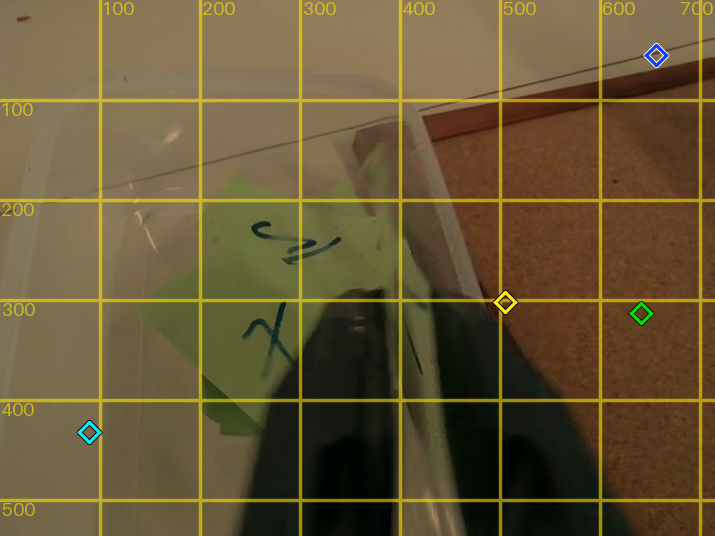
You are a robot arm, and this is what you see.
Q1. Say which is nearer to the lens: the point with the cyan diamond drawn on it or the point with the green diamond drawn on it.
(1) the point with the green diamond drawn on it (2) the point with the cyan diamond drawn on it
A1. (2)

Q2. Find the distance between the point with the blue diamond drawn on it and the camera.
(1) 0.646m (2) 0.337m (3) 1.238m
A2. (2)

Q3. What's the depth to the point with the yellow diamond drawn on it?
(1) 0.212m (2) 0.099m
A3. (1)

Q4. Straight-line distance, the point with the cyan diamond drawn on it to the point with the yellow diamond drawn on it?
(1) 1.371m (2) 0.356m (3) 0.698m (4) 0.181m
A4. (4)

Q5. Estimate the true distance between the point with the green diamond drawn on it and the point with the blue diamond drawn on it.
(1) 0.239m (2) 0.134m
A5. (1)

